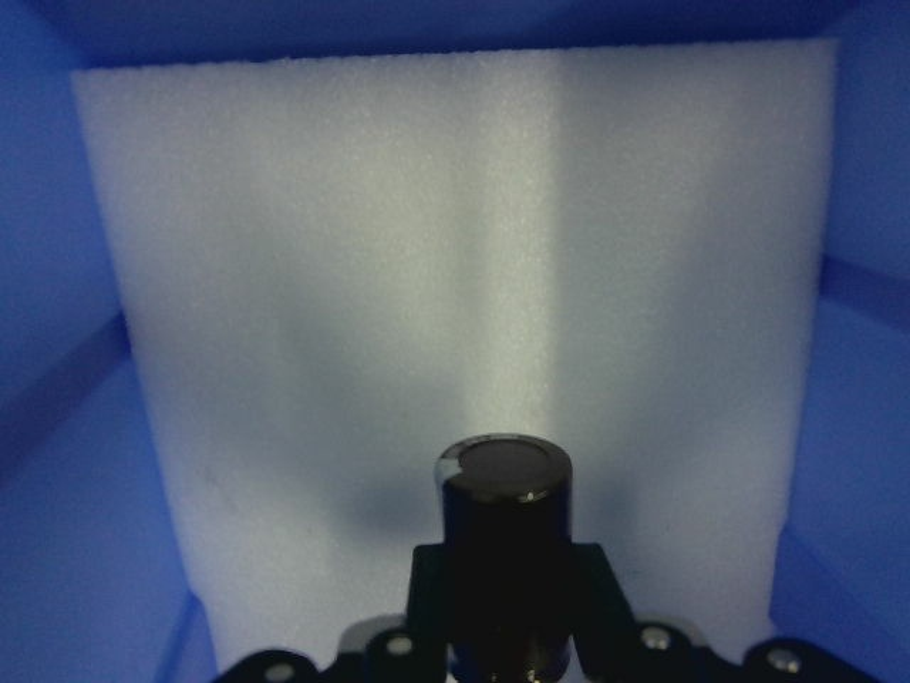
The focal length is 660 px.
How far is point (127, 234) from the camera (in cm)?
17.0
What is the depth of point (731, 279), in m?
0.193
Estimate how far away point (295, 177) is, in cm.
17.0
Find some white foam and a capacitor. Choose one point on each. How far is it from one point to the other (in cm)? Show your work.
White foam: pixel (428, 241), depth ≈ 17.9 cm
Capacitor: pixel (504, 520), depth ≈ 13.7 cm
Offset across the image ≈ 6.7 cm
Depth offset = 17.9 - 13.7 = 4.2 cm
Straight-line distance = √(offset across the image² + depth offset²) = √(6.7² + 4.2²) = 7.9 cm
